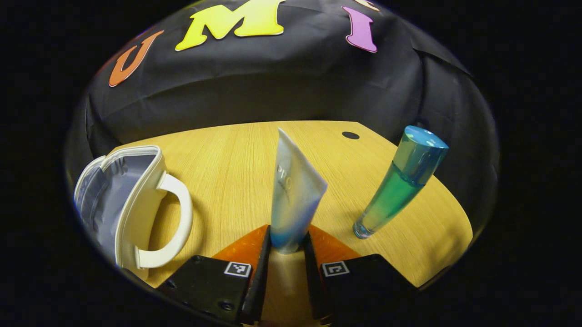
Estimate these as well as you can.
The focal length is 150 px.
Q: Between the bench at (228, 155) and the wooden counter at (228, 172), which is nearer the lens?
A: The wooden counter
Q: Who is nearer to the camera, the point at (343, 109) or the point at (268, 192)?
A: The point at (268, 192)
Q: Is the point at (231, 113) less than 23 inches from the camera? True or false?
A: True
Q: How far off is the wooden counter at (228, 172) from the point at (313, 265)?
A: Roughly 8.2 inches
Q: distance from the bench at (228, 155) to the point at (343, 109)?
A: Roughly 16.4 inches
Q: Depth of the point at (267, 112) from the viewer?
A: Roughly 16.3 inches
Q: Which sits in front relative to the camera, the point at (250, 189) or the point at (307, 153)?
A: The point at (250, 189)
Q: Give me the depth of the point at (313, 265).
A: Roughly 2.8 inches
